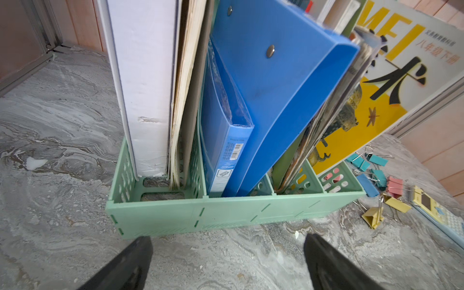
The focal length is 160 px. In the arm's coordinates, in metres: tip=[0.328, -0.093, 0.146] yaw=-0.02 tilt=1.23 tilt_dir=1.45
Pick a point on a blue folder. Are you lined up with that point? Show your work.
Blue folder: at (225, 126)
Where the gripper would land if lowered straight down: (194, 275)
Offset right in the image ≈ -0.009 m (measured in the arm's xy plane; from this camera angle, the point appears right of the landing spot)
Offset up in the image ≈ 0.064 m
Image right, in the arm's axes = (cos(yaw), sin(yaw)) = (cos(-0.02), sin(-0.02)) = (1.000, -0.020)
Image up, in the arm's axes = (-sin(yaw), cos(yaw)) = (0.020, 1.000)
Move = offset right × image right + offset up × image up = -0.009 × (1.000, -0.020) + 0.064 × (0.020, 1.000) = (-0.008, 0.064) m
Goal = tip + move = (0.328, -0.093) + (-0.008, 0.064) = (0.320, -0.029) m
Length of the move = √((-0.008)² + 0.064²) = 0.064 m
Lined up (within 0.02 m)? 0.064 ≥ 0.02, so no
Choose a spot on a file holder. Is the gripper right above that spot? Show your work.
File holder: at (225, 213)
Where the gripper would land if lowered straight down: (194, 275)
Offset right in the image ≈ 0.022 m
Offset up in the image ≈ 0.048 m
Image right, in the arm's axes = (cos(yaw), sin(yaw)) = (cos(-0.02), sin(-0.02)) = (1.000, -0.020)
Image up, in the arm's axes = (-sin(yaw), cos(yaw)) = (0.020, 1.000)
Move = offset right × image right + offset up × image up = 0.022 × (1.000, -0.020) + 0.048 × (0.020, 1.000) = (0.023, 0.048) m
Goal = tip + move = (0.328, -0.093) + (0.023, 0.048) = (0.351, -0.045) m
Length of the move = √(0.023² + 0.048²) = 0.053 m
Lined up (within 0.02 m)? 0.053 ≥ 0.02, so no
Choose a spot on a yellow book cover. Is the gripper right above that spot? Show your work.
Yellow book cover: at (376, 100)
Where the gripper would land if lowered straight down: (194, 275)
Offset right in the image ≈ 0.194 m
Offset up in the image ≈ 0.163 m
Image right, in the arm's axes = (cos(yaw), sin(yaw)) = (cos(-0.02), sin(-0.02)) = (1.000, -0.020)
Image up, in the arm's axes = (-sin(yaw), cos(yaw)) = (0.020, 1.000)
Move = offset right × image right + offset up × image up = 0.194 × (1.000, -0.020) + 0.163 × (0.020, 1.000) = (0.197, 0.159) m
Goal = tip + move = (0.328, -0.093) + (0.197, 0.159) = (0.525, 0.066) m
Length of the move = √(0.197² + 0.159²) = 0.253 m
Lined up (within 0.02 m)? 0.253 ≥ 0.02, so no
